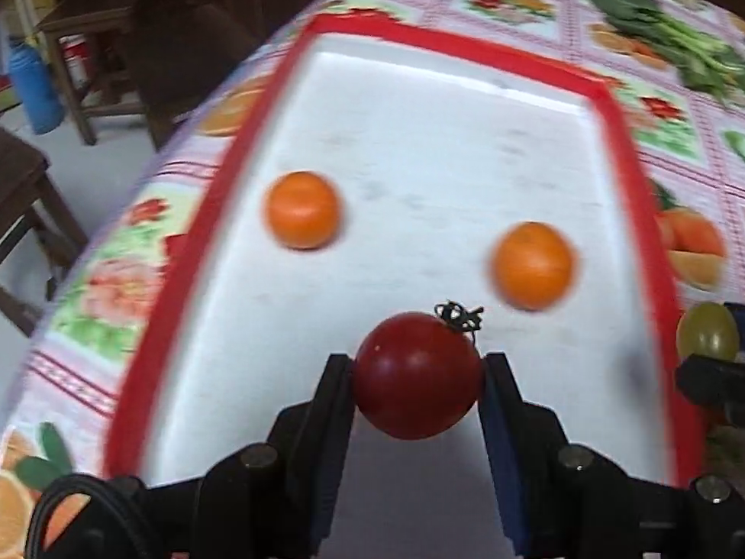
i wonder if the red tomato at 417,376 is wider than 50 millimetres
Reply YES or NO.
NO
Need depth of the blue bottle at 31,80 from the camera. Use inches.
44.5 inches
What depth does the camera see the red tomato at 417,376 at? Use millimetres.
103 millimetres
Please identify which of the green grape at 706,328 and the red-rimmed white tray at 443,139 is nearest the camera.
The green grape
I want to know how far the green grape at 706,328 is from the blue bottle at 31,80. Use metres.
1.825 metres
